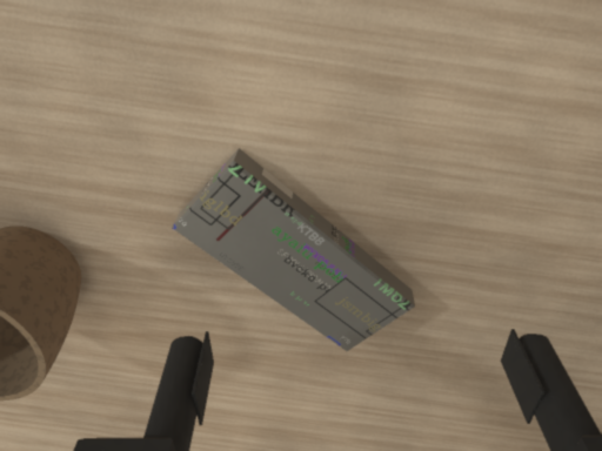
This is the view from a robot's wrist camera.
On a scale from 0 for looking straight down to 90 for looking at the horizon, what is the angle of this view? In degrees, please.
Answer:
34
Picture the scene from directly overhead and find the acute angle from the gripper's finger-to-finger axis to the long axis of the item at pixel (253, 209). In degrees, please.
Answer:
43
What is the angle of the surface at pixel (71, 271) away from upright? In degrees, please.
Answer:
17
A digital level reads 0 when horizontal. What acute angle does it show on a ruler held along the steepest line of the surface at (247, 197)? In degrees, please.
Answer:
0
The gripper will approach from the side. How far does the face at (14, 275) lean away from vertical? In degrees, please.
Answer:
7
